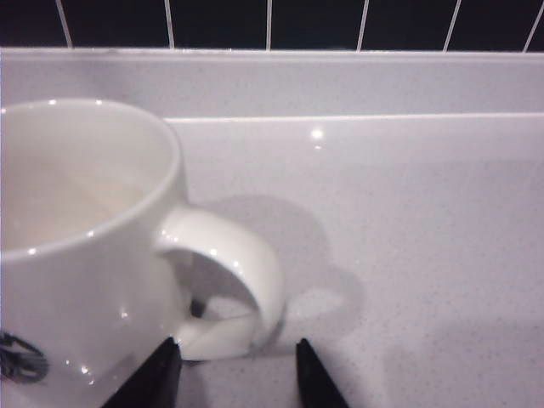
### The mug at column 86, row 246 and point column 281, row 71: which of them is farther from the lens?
That's point column 281, row 71.

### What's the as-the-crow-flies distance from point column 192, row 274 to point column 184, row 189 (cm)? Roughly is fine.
The distance is about 9 cm.

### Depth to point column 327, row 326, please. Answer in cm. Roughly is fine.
Around 18 cm.

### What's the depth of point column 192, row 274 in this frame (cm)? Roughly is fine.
Looks like 20 cm.

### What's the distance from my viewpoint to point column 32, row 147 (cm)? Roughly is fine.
Roughly 15 cm.

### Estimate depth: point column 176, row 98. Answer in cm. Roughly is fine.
Point column 176, row 98 sits about 32 cm away.

